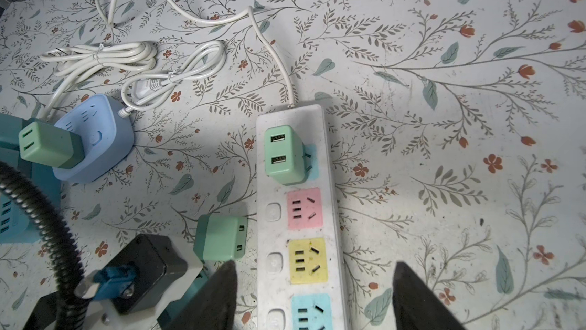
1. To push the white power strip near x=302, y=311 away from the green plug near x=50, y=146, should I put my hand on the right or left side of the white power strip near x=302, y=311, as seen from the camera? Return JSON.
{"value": "left"}
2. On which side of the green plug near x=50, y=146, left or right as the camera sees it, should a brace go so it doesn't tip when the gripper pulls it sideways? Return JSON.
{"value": "right"}
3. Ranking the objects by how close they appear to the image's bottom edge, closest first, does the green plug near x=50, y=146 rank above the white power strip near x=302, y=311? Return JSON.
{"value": "no"}
